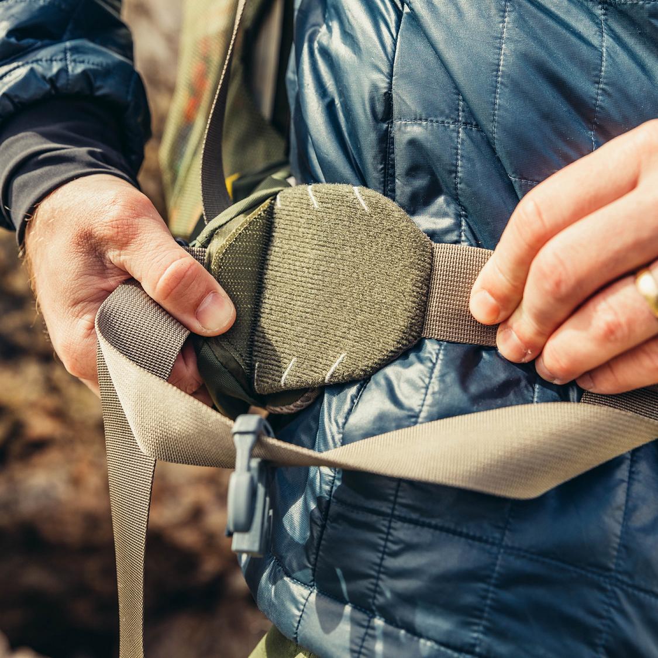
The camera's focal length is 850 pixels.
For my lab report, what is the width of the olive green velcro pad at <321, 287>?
3.3 inches
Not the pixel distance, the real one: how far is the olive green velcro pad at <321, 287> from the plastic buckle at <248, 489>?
3.7 inches
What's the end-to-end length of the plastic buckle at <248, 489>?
2.0 inches
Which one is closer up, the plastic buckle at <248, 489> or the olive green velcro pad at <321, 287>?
the plastic buckle
